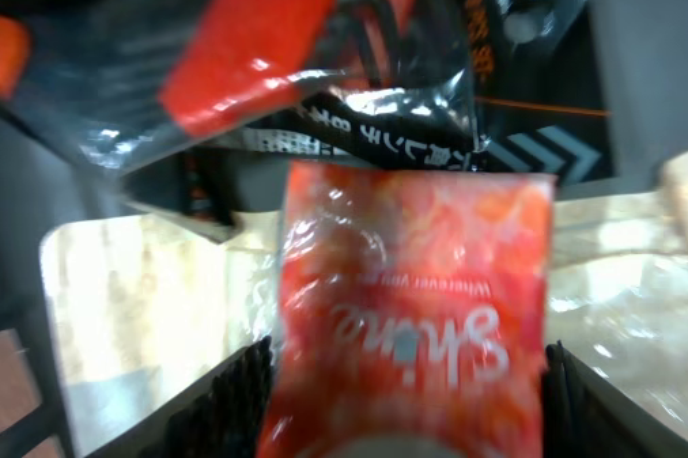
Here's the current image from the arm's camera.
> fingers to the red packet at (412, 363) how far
19 millimeters in a straight line.
